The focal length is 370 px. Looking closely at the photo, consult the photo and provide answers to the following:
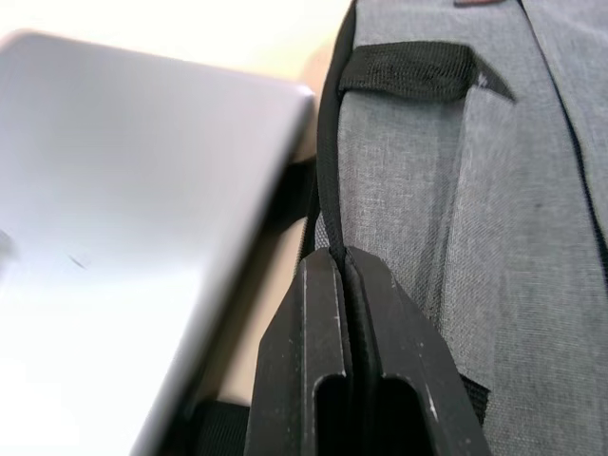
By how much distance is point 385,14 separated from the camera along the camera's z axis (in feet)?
0.504

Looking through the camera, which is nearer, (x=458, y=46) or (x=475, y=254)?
(x=475, y=254)

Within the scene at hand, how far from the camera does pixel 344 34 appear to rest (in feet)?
0.470

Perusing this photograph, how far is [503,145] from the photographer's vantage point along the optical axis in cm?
11.6

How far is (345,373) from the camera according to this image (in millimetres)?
57

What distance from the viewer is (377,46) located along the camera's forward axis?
0.447 ft

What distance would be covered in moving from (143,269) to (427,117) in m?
0.102

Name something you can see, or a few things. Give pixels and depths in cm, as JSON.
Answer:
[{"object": "bag", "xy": [330, 152], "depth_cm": 10.1}]

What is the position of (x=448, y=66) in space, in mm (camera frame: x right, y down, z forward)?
(49, -54, 125)

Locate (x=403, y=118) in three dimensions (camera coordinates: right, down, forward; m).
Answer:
(0.033, -0.035, 0.122)

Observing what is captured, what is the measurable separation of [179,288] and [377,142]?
7.5cm

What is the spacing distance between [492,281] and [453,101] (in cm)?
6.2

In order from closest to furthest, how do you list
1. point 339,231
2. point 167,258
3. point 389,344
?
1. point 389,344
2. point 339,231
3. point 167,258

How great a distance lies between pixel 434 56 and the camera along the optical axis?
12.8 centimetres

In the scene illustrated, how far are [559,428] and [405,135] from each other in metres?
0.086

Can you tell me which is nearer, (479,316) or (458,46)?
(479,316)

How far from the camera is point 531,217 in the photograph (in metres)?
0.107

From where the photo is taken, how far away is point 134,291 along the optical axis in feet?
0.366
